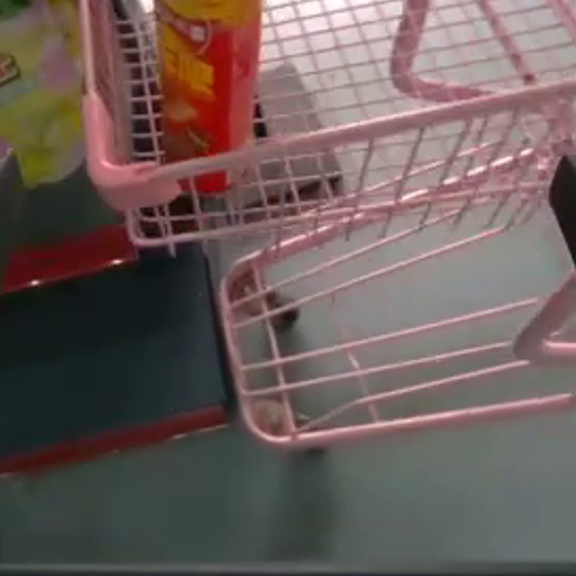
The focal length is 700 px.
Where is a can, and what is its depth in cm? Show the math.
Pixel: (206, 30)
Edges: (157, 25), (261, 25)
Apparent span = 261 - 157 = 104 px
Real span ≈ 6.1 cm
Distance from the camera = focal length * real span / apparent span = 700 * 6.1 / 104 = 41.1 cm
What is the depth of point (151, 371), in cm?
97.3
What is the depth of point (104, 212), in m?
0.66
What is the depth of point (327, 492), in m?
0.97
